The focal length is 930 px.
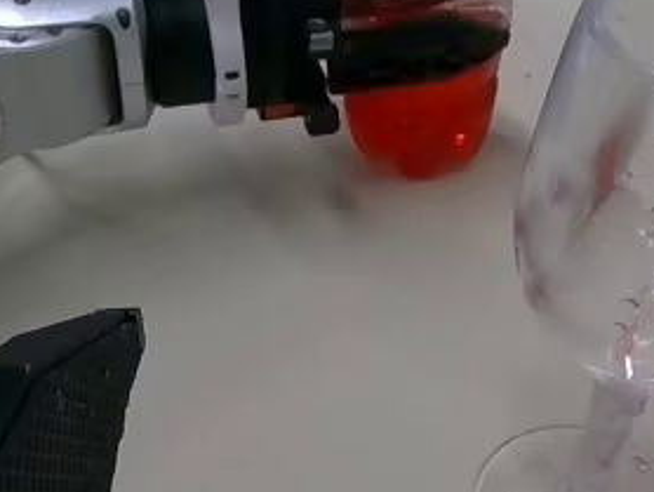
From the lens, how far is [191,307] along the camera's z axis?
355 millimetres

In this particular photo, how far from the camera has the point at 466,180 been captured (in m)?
0.41

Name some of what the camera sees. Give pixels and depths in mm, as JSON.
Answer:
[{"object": "red drink", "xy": [424, 123], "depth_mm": 392}]

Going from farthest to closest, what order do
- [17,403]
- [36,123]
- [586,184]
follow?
[36,123] → [586,184] → [17,403]

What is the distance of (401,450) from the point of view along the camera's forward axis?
30.8 centimetres

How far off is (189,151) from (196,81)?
0.07 metres

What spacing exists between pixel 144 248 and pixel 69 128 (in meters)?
0.06

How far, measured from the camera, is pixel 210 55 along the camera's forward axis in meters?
0.35

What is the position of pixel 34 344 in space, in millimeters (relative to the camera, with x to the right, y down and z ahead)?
(-27, 9, 85)

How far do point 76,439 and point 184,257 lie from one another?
294mm

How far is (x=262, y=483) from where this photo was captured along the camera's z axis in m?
0.30

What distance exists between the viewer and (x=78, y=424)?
3.29 inches

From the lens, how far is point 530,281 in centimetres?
21.9

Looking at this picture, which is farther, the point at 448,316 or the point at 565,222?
the point at 448,316

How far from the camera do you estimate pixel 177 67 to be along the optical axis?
356 mm

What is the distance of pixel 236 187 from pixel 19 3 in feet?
0.39

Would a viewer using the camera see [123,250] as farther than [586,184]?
Yes

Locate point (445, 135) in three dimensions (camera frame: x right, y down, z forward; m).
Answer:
(0.051, -0.047, 0.399)
